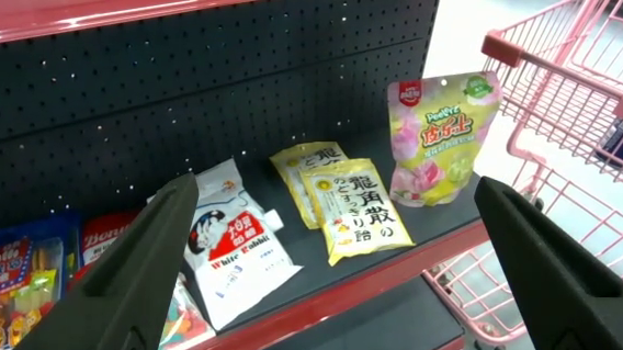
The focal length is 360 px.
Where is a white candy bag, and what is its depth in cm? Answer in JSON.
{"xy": [238, 259], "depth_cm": 48.5}
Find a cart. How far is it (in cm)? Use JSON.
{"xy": [562, 72], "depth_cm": 48.7}
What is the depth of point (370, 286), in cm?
52.7
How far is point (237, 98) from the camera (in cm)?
56.8
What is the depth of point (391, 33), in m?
0.616
